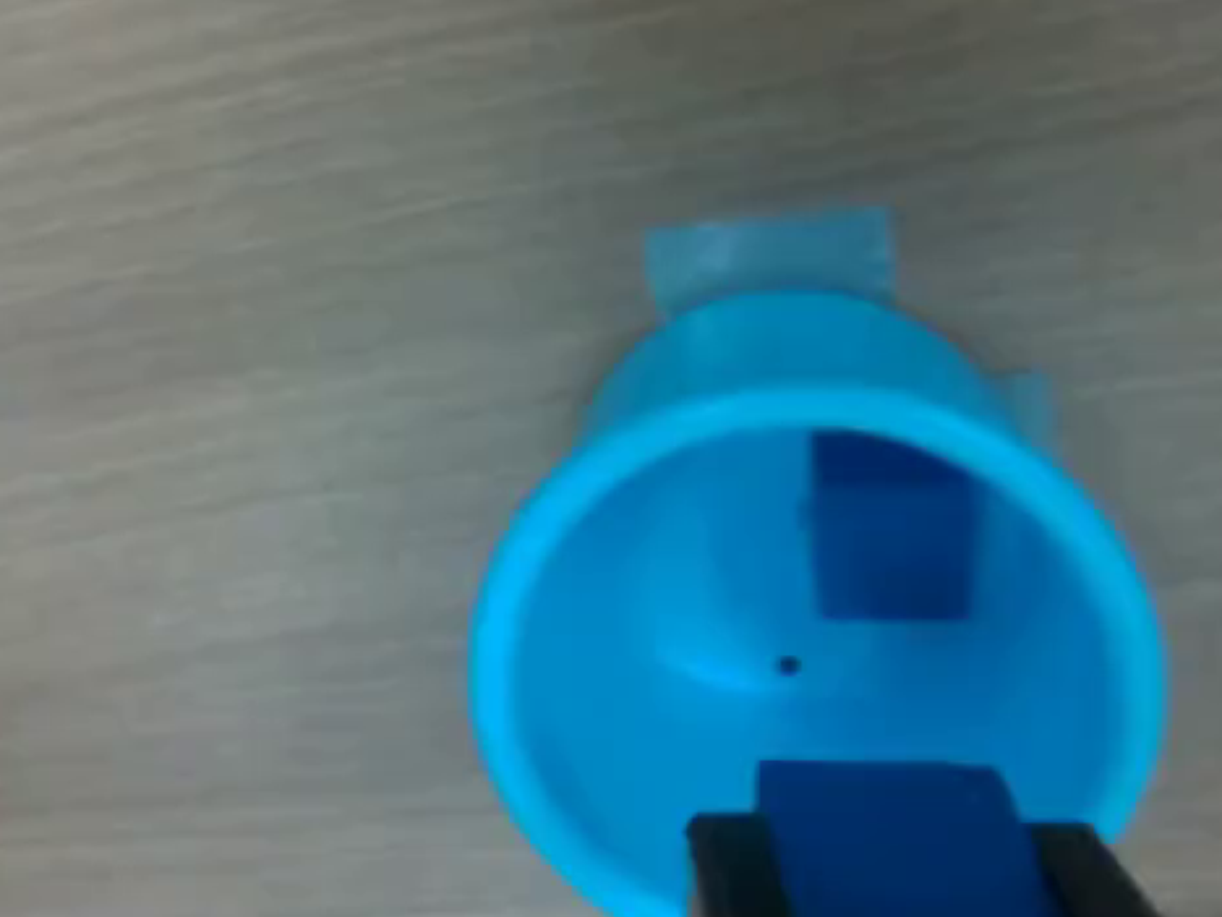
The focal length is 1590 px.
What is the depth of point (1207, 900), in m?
0.324
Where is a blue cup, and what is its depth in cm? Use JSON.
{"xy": [800, 547], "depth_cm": 30.4}
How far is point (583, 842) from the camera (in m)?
0.256
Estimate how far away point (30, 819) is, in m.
0.351
